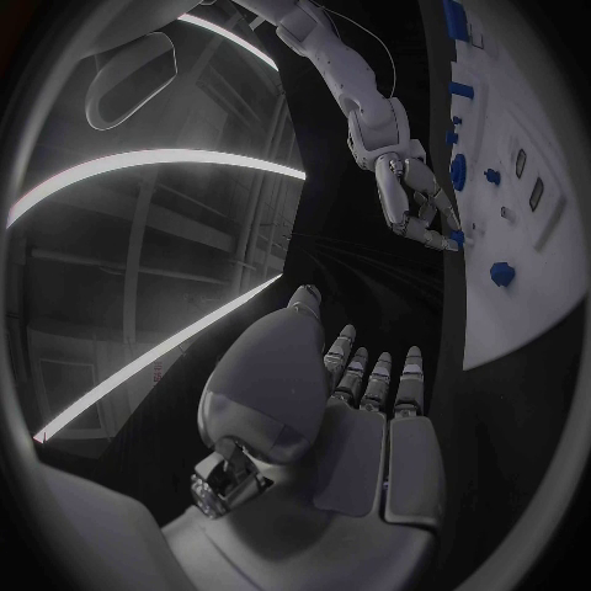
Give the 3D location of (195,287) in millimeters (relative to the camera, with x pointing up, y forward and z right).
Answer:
(102, 2147, -1474)

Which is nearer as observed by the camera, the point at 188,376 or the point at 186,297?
the point at 188,376

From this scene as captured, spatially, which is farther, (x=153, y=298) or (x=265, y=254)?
(x=265, y=254)

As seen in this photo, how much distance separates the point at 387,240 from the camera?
1.006m

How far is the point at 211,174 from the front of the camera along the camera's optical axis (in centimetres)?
189.7

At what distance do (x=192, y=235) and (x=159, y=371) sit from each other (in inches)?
58.21

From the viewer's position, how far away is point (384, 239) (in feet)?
3.339

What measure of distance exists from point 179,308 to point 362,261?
2324 mm

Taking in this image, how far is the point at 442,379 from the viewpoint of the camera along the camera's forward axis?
0.198 metres

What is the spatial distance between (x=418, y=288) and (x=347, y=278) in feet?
1.425

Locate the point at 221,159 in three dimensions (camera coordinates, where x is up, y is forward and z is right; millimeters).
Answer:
(1040, 1304, -735)

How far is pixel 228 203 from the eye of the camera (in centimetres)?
222.1

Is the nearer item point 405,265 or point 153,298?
point 405,265

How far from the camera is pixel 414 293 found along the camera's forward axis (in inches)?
31.98

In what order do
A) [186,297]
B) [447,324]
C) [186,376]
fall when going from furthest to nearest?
[186,297] → [186,376] → [447,324]

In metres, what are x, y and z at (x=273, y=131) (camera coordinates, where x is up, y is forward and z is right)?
(2.198, 2.282, -0.410)

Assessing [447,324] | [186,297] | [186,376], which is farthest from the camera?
[186,297]

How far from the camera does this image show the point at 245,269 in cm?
229.7

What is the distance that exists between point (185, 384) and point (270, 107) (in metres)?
3.420

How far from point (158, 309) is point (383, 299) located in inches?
98.91

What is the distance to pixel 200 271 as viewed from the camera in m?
2.108

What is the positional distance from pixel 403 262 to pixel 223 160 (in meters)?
1.654

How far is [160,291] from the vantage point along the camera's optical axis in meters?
1.773
